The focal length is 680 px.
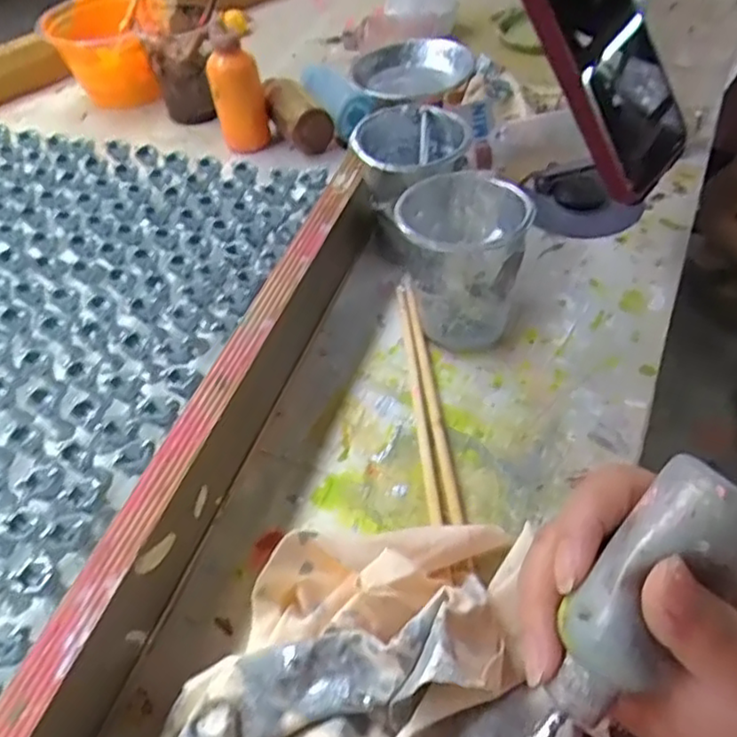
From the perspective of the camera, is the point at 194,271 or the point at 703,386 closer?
the point at 194,271

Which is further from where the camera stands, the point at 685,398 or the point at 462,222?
the point at 685,398

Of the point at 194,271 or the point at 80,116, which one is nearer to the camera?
the point at 194,271

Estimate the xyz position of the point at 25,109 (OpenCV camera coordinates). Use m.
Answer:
(-0.305, -0.230, 0.603)

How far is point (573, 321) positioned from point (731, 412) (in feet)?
4.167

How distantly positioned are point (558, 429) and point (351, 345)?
123 mm

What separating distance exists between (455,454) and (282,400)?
0.094 meters

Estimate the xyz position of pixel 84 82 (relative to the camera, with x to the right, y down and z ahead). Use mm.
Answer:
(-243, -246, 582)

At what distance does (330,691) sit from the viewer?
0.804ft

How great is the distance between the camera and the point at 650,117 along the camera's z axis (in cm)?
39.8

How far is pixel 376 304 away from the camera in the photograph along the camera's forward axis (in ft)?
1.324

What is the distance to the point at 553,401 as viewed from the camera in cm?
34.6

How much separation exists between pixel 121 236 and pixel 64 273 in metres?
0.041

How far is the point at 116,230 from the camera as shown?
1.394 feet

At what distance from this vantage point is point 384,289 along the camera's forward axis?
410 mm

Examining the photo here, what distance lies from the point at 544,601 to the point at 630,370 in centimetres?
18.2

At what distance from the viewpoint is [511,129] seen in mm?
455

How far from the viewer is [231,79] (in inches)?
19.25

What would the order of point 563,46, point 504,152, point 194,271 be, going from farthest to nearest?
point 504,152 > point 194,271 > point 563,46

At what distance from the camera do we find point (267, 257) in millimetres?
390

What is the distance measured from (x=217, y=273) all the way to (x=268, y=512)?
147mm

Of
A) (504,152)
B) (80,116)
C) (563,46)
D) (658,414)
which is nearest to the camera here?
(563,46)

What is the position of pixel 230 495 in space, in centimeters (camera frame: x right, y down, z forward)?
(-6.5, 6.0, 31.8)
